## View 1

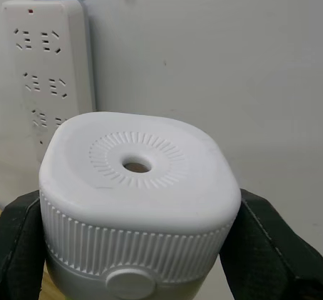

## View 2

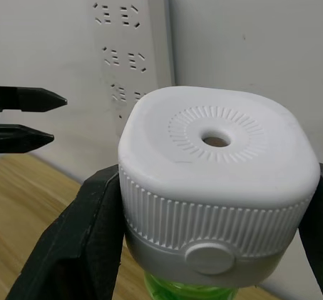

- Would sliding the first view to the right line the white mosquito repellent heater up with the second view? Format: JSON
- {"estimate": "yes"}
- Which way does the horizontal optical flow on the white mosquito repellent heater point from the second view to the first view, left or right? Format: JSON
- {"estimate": "left"}
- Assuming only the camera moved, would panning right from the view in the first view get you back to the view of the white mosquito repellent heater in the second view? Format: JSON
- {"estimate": "no"}
